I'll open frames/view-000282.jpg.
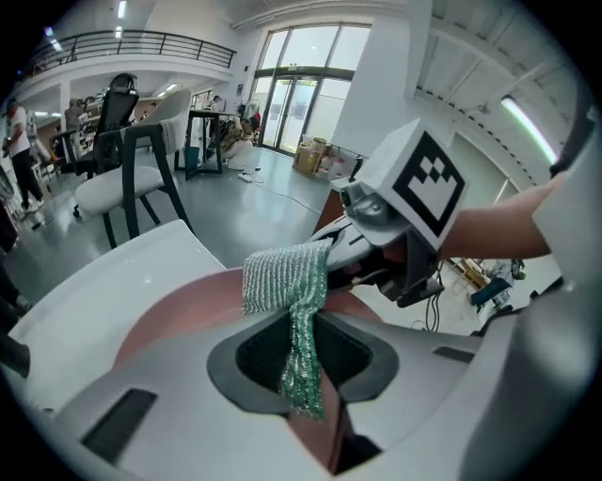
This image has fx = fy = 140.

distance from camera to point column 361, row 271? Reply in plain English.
From the lens, point column 361, row 271 is about 0.11 m away.
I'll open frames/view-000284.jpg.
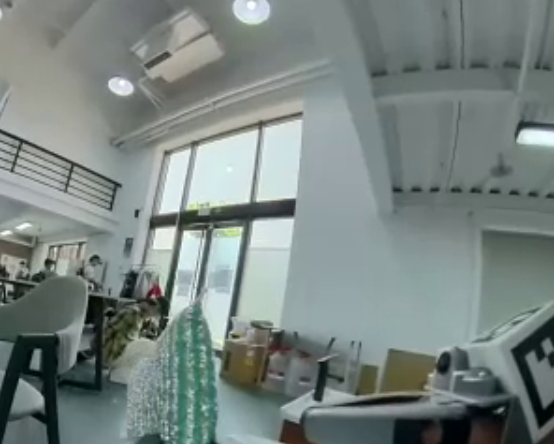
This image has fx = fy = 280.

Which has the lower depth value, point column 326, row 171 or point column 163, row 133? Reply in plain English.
Comparing point column 326, row 171 and point column 163, row 133, the smaller distance from the camera belongs to point column 326, row 171.
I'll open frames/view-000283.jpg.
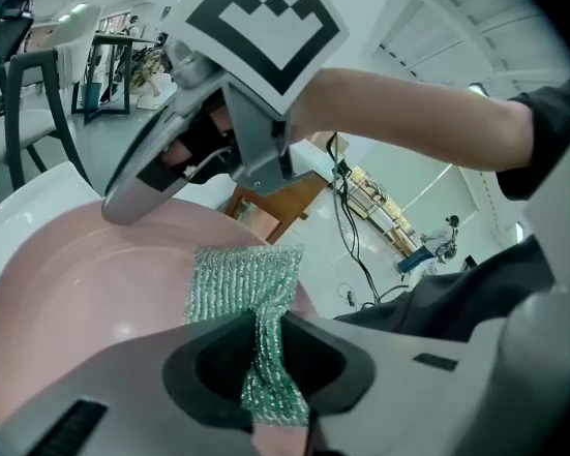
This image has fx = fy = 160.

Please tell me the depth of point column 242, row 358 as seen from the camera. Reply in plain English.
The photo places point column 242, row 358 at a depth of 0.08 m.
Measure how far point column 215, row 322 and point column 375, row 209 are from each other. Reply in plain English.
The straight-line distance between point column 215, row 322 and point column 375, row 209 is 3.53 m.
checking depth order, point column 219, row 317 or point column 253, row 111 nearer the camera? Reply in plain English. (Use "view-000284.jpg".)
Of the two, point column 219, row 317 and point column 253, row 111, the one nearest the camera is point column 219, row 317.
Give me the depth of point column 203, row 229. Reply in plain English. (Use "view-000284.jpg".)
Point column 203, row 229 is at a depth of 5.10 m.
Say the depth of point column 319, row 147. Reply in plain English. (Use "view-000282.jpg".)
The distance from the camera to point column 319, row 147 is 2.74 m.
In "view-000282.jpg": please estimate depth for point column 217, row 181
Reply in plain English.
The depth of point column 217, row 181 is 1.43 m.
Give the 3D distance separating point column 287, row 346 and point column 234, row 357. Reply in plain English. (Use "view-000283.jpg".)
The estimated distance from point column 234, row 357 to point column 287, row 346 is 0.04 m.
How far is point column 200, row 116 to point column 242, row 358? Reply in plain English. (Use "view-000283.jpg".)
Straight-line distance, point column 200, row 116 to point column 242, row 358: 0.14 m.
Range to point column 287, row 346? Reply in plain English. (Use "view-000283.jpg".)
The distance from the camera to point column 287, row 346 is 0.09 m.
